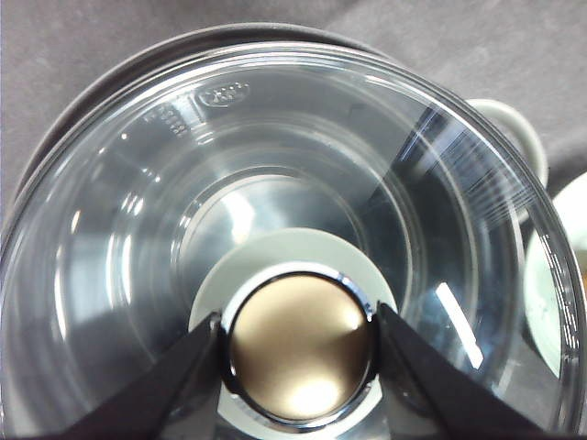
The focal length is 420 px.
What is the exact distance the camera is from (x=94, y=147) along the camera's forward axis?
176mm

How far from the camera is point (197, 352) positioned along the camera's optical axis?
97 mm

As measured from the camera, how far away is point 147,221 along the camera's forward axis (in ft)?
0.805

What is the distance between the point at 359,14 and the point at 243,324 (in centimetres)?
31.2

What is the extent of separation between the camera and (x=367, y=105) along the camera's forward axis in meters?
0.203

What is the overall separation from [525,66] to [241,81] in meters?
0.278

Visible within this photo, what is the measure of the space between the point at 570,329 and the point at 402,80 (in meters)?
0.127

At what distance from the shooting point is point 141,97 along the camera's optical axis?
173 millimetres

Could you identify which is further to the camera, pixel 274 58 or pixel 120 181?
pixel 120 181

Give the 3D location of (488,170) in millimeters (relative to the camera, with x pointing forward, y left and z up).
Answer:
(195, -85, 23)

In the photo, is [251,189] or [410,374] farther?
[251,189]

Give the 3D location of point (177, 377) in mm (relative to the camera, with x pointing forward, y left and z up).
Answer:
(87, 27, -33)

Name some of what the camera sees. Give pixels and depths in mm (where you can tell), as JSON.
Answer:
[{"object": "glass lid", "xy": [276, 183]}, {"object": "green plate", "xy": [555, 303]}, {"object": "round metal-topped knob", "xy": [298, 348], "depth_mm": 116}]

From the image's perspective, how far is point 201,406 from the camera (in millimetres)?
94

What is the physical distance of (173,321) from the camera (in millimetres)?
274

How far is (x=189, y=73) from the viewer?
6.85 inches

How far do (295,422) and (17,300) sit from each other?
0.424 ft

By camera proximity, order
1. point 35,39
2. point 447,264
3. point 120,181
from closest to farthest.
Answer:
point 120,181 → point 447,264 → point 35,39
